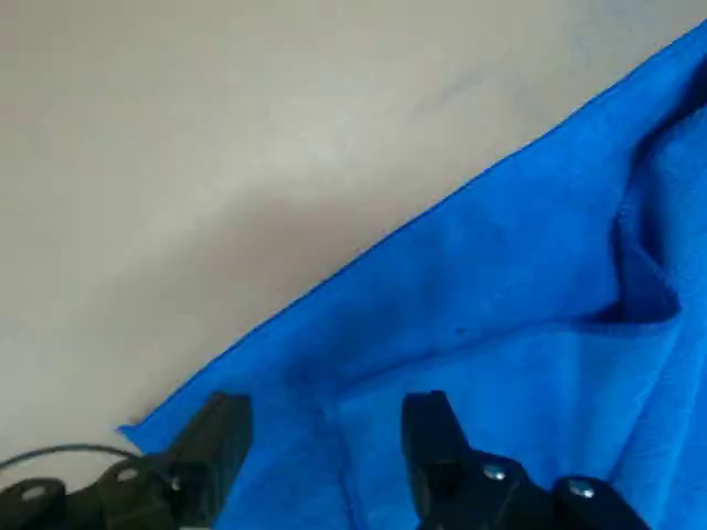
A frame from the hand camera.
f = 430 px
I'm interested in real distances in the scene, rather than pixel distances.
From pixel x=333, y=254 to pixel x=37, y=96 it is 13.3 centimetres.
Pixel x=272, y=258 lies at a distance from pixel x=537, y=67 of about 14.2 centimetres.
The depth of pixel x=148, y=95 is 17.2 centimetres.
